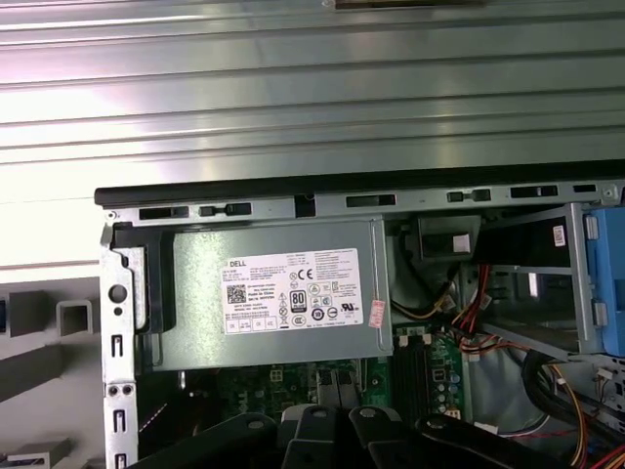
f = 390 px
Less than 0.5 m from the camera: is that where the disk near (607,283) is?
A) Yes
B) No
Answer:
A
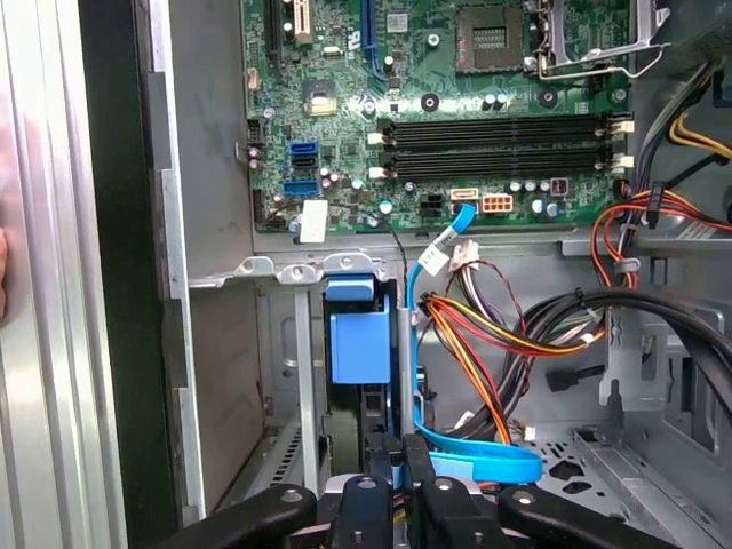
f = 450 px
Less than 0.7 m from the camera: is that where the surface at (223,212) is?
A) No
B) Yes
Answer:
B
